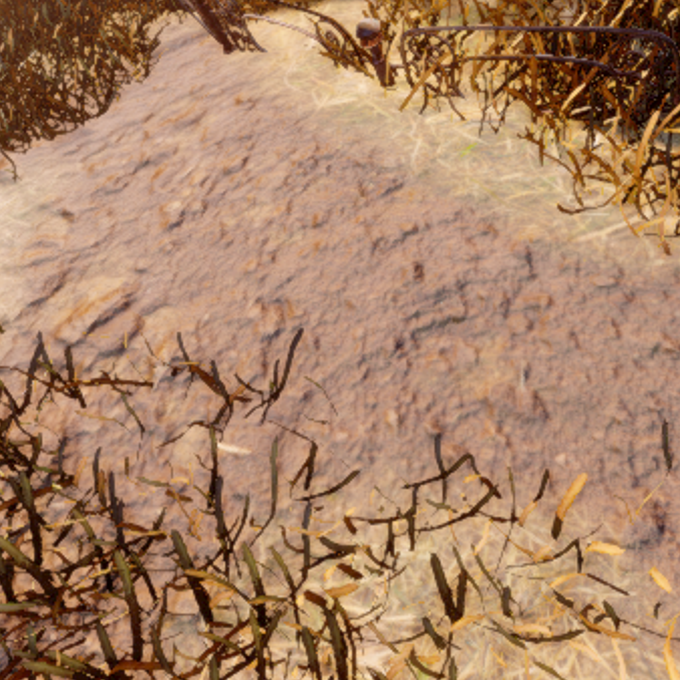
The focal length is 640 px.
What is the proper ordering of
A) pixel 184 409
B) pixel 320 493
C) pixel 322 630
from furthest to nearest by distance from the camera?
pixel 184 409 > pixel 320 493 > pixel 322 630

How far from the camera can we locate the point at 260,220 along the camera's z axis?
3.52 meters

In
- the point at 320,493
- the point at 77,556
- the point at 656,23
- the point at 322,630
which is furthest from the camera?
the point at 656,23

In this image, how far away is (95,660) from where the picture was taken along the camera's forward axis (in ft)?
8.07

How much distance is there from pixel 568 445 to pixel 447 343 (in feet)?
2.13

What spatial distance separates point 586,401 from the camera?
2.46 metres

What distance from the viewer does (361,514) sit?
2.49 meters

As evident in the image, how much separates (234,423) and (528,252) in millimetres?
1566

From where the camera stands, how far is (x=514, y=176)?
344 centimetres

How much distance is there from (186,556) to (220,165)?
2.60 metres

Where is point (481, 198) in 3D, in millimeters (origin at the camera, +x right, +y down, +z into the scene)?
(752, -753, 3307)

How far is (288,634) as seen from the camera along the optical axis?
7.64 ft

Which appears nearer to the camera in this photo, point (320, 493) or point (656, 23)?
point (320, 493)

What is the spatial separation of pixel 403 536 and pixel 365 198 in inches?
70.7

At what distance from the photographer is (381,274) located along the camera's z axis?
3039 millimetres

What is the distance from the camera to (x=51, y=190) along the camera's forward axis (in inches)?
177

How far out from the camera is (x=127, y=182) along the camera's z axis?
4315 millimetres

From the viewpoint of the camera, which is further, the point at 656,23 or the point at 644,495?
the point at 656,23

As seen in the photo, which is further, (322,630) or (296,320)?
(296,320)

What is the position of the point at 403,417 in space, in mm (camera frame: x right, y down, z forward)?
(263, 306, 2628)

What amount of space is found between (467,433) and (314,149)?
6.81 feet

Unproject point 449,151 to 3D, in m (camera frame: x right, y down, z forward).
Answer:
(0.64, -1.10, 3.64)

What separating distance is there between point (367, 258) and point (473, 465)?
49.8 inches
